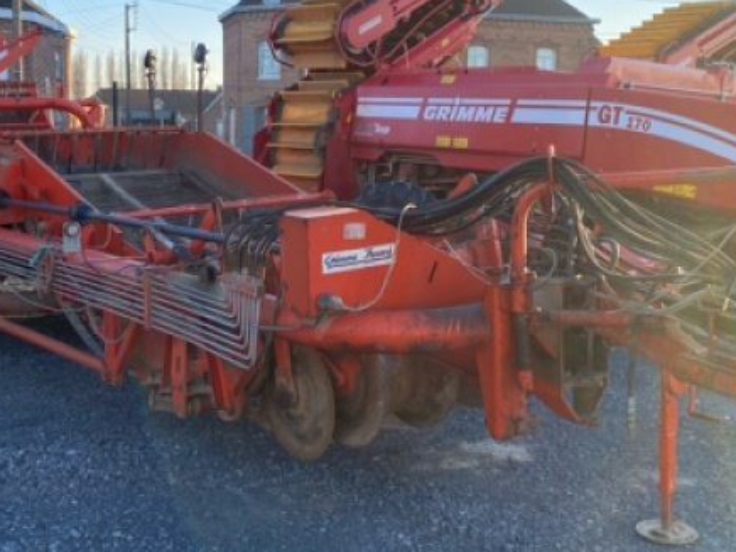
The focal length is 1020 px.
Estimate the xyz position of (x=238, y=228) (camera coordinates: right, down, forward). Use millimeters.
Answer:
(-569, -208, 4476)

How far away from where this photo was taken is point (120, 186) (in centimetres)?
672

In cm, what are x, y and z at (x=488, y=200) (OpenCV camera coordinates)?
(45, -29, 392)

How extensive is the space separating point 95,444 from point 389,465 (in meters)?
1.44

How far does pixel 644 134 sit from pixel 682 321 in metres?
3.42

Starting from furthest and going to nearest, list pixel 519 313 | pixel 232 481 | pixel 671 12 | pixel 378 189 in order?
pixel 671 12
pixel 378 189
pixel 232 481
pixel 519 313

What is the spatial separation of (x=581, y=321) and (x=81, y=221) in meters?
2.61

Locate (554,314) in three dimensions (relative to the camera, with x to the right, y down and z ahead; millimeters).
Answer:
(664, 137, 3773)

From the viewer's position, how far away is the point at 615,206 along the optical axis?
12.4 ft

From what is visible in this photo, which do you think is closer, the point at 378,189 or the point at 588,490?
the point at 588,490

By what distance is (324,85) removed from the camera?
9185 mm

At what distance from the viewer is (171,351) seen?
14.7 feet

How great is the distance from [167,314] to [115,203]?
2.33 metres

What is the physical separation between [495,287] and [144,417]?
237cm

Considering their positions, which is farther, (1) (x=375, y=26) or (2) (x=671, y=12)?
(2) (x=671, y=12)

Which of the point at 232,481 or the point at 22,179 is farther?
the point at 22,179

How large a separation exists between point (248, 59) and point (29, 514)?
32928mm

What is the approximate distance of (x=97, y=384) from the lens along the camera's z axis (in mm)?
6033

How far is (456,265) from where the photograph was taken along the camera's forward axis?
4.04m

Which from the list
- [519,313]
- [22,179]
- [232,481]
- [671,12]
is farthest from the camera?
[671,12]

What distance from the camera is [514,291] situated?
12.4 feet

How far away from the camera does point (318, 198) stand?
240 inches

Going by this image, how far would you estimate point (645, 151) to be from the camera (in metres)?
6.87
